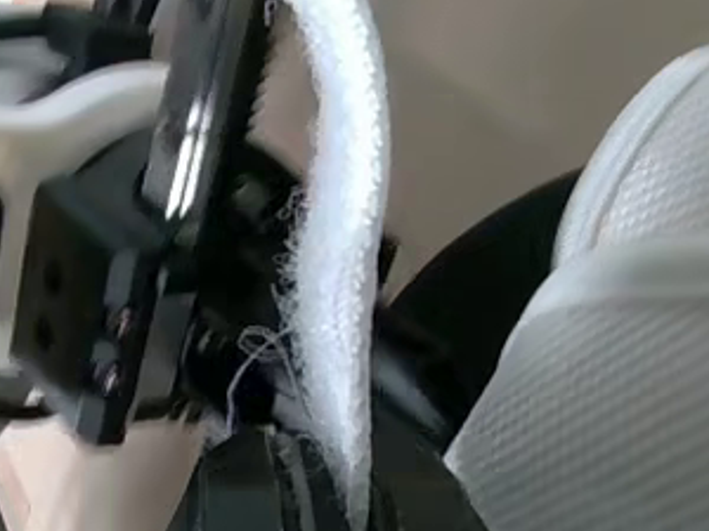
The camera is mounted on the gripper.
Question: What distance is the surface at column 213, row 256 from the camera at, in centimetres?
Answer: 15.0cm, roughly.

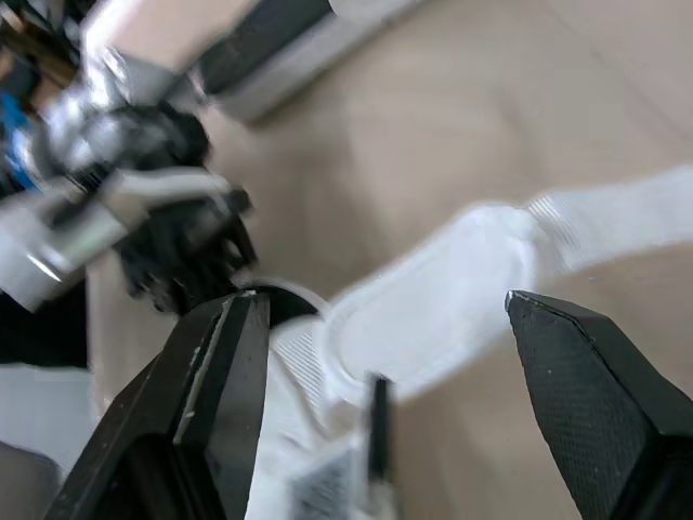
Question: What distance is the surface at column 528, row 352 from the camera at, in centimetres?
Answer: 9.5cm, roughly.

